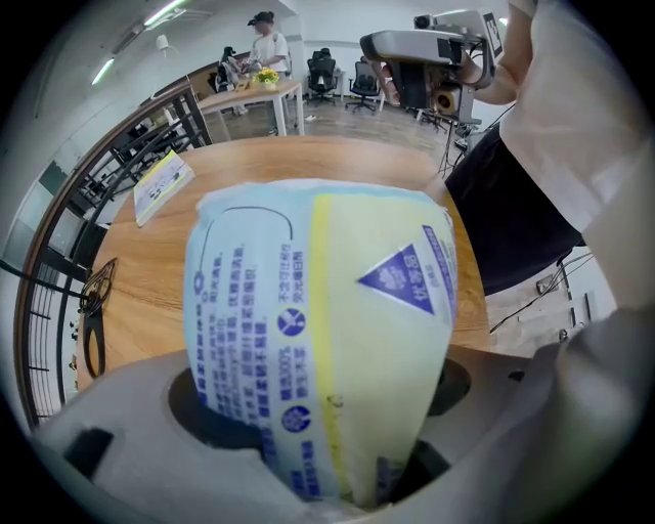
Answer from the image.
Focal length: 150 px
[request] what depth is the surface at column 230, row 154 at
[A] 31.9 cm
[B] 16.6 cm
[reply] [A]
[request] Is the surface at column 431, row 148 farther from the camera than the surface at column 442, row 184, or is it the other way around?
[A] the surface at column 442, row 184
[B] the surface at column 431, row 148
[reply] [B]
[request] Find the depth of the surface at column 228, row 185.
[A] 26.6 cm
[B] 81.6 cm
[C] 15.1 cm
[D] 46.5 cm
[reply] [A]
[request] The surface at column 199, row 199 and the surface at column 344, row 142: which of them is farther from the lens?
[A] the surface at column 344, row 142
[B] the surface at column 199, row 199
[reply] [A]
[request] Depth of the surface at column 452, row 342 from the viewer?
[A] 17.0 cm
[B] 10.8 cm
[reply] [A]
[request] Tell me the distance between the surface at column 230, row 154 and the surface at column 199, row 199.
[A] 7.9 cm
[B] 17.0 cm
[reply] [B]
